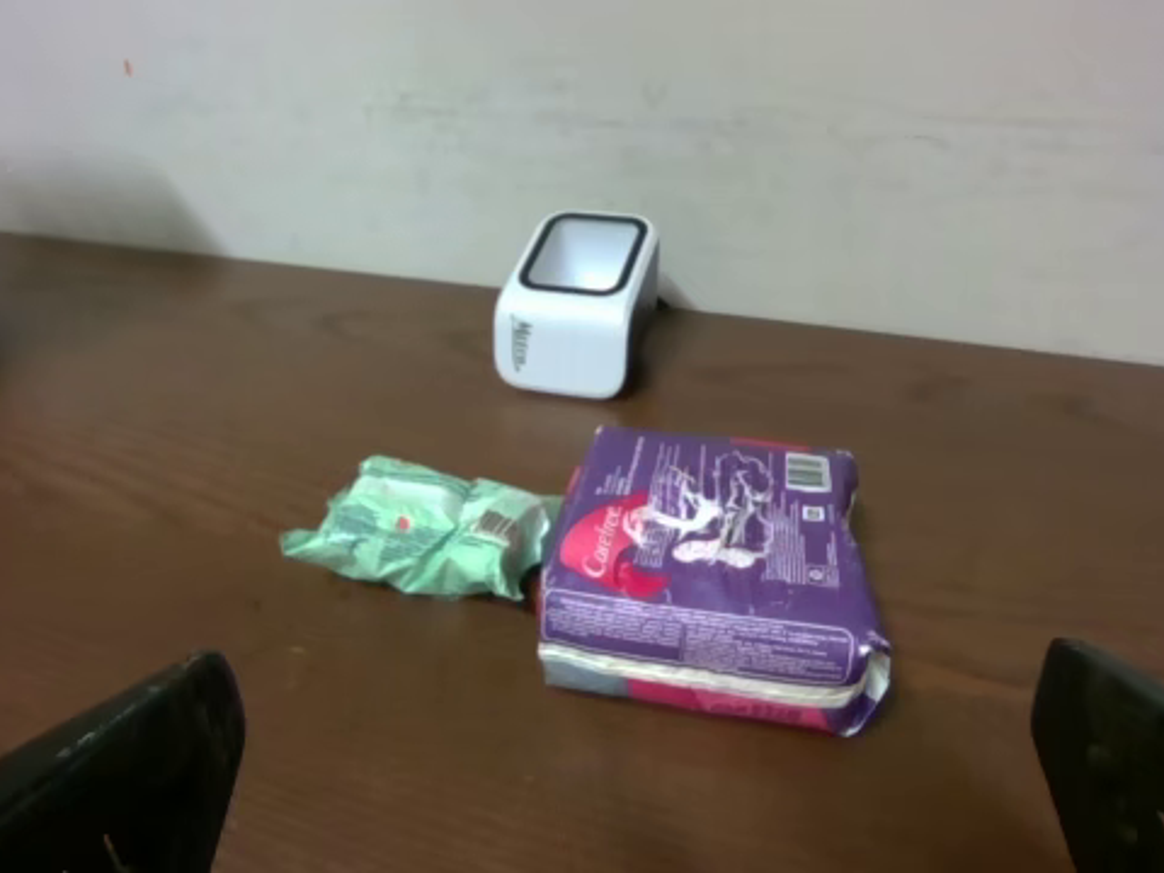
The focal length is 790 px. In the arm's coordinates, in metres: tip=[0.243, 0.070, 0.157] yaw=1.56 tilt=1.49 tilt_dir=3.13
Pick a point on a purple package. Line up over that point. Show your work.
Purple package: pixel (706, 592)
Where the gripper would land: below the image
Error right in the image ≈ 0.025 m
Error up in the image ≈ 0.147 m
Image right, in the arm's axes = (cos(yaw), sin(yaw)) = (cos(1.56), sin(1.56)) = (0.011, 1.000)
Image up, in the arm's axes = (-sin(yaw), cos(yaw)) = (-1.000, 0.011)
Move = error right · image right + error up · image up = 0.025 · (0.011, 1.000) + 0.147 · (-1.000, 0.011) = (-0.147, 0.027) m
Goal = tip + move = (0.243, 0.070) + (-0.147, 0.027) = (0.096, 0.097) m
Distance to move = √((-0.147)² + 0.027²) = 0.149 m
Lined up before the move (within 0.02 m)? 0.149 ≥ 0.02, so no
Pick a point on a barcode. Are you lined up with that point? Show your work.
Barcode: pixel (808, 474)
Where the gripper would land: below the image
Error right in the image ≈ 0.074 m
Error up in the image ≈ 0.218 m
Image right, in the arm's axes = (cos(yaw), sin(yaw)) = (cos(1.56), sin(1.56)) = (0.011, 1.000)
Image up, in the arm's axes = (-sin(yaw), cos(yaw)) = (-1.000, 0.011)
Move = error right · image right + error up · image up = 0.074 · (0.011, 1.000) + 0.218 · (-1.000, 0.011) = (-0.217, 0.076) m
Goal = tip + move = (0.243, 0.070) + (-0.217, 0.076) = (0.026, 0.146) m
Distance to move = √((-0.217)² + 0.076²) = 0.230 m
Lined up (within 0.02 m)? 0.230 ≥ 0.02, so no
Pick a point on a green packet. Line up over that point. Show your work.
Green packet: pixel (425, 532)
Where the gripper would land: below the image
Error right in the image ≈ -0.090 m
Error up in the image ≈ 0.209 m
Image right, in the arm's axes = (cos(yaw), sin(yaw)) = (cos(1.56), sin(1.56)) = (0.011, 1.000)
Image up, in the arm's axes = (-sin(yaw), cos(yaw)) = (-1.000, 0.011)
Move = error right · image right + error up · image up = -0.090 · (0.011, 1.000) + 0.209 · (-1.000, 0.011) = (-0.210, -0.088) m
Goal = tip + move = (0.243, 0.070) + (-0.210, -0.088) = (0.033, -0.018) m
Distance to move = √((-0.210)² + (-0.088)²) = 0.228 m
Lined up before the move (within 0.02 m)? 0.228 ≥ 0.02, so no
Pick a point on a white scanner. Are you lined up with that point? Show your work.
White scanner: pixel (575, 301)
Where the gripper would land: below the image
Error right in the image ≈ -0.034 m
Error up in the image ≈ 0.390 m
Image right, in the arm's axes = (cos(yaw), sin(yaw)) = (cos(1.56), sin(1.56)) = (0.011, 1.000)
Image up, in the arm's axes = (-sin(yaw), cos(yaw)) = (-1.000, 0.011)
Move = error right · image right + error up · image up = -0.034 · (0.011, 1.000) + 0.390 · (-1.000, 0.011) = (-0.390, -0.030) m
Goal = tip + move = (0.243, 0.070) + (-0.390, -0.030) = (-0.147, 0.040) m
Distance to move = √((-0.390)² + (-0.030)²) = 0.391 m
Lined up (within 0.02 m)? 0.391 ≥ 0.02, so no
